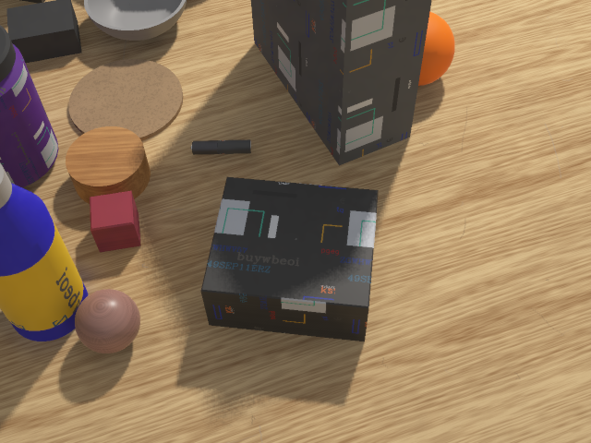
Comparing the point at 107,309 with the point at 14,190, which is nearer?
the point at 14,190

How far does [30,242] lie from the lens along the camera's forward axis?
1.345ft

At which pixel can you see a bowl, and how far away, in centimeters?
[134, 17], 65.8 centimeters

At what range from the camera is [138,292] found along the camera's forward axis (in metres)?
0.503

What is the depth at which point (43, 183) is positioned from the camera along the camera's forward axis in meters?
0.558

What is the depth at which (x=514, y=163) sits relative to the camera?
0.560 meters

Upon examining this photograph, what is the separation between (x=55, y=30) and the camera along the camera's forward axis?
2.022 ft

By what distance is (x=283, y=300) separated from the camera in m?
0.447

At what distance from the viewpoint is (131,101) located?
59.9 centimetres

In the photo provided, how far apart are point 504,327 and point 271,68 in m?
0.285

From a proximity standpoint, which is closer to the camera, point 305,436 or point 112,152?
point 305,436

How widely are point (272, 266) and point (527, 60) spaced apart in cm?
30.9

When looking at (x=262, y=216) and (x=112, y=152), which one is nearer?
(x=262, y=216)

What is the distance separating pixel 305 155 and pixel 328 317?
156 millimetres

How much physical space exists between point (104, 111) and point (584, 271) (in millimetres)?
376

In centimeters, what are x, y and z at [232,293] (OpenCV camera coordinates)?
(-3.8, 4.3, 44.9)

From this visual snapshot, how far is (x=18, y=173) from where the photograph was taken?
536 millimetres

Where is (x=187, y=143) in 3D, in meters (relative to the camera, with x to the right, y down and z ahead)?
(-0.083, -0.060, 0.578)
